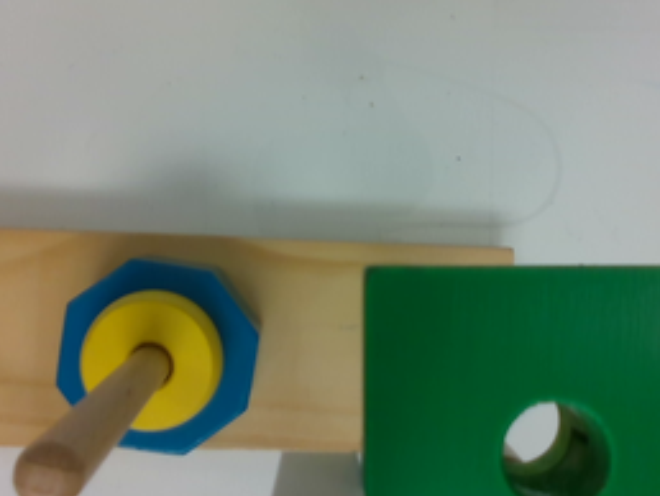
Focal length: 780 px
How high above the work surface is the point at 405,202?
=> 0.0 centimeters.
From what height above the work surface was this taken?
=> 33.6 centimeters.
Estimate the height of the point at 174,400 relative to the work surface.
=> 6.8 centimeters.
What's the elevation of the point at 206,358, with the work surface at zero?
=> 6.8 centimeters.
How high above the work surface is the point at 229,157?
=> 0.0 centimeters.
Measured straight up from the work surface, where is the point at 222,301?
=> 4.9 centimeters.
